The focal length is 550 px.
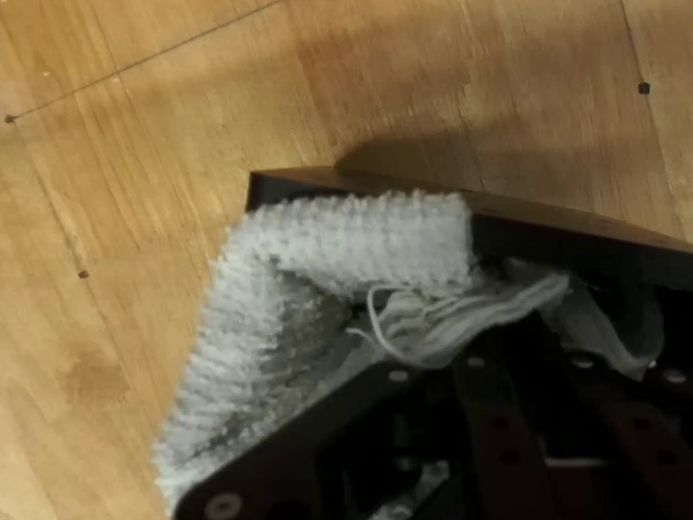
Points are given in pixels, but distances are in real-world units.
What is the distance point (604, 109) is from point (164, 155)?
22.0 cm

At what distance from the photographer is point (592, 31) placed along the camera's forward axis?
0.248 m

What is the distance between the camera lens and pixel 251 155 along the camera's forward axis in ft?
0.929

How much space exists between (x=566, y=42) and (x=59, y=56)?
0.817 ft

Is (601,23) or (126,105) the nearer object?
(601,23)

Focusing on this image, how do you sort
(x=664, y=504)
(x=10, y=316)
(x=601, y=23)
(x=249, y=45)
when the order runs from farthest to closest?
1. (x=10, y=316)
2. (x=249, y=45)
3. (x=601, y=23)
4. (x=664, y=504)

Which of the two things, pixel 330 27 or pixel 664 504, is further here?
pixel 330 27

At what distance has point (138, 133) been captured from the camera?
29.0 cm

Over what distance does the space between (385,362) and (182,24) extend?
0.224m

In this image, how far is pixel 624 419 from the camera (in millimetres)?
93

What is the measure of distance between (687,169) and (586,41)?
0.079 m

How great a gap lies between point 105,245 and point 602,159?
0.854ft

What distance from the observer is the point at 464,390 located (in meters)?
0.109

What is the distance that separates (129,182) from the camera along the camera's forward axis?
0.970 feet

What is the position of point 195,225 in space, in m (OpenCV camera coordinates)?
(-0.078, -0.018, 0.295)

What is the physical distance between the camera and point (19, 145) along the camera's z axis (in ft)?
0.987

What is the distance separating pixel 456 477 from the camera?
9.3 cm

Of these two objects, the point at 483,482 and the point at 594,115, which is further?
the point at 594,115

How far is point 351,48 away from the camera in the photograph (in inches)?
10.47

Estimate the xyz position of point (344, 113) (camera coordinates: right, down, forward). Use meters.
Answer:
(-0.001, -0.072, 0.272)

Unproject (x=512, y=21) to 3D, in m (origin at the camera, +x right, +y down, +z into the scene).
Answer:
(0.078, -0.113, 0.252)

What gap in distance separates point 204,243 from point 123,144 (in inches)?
2.52

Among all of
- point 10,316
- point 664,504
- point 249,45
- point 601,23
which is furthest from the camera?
point 10,316
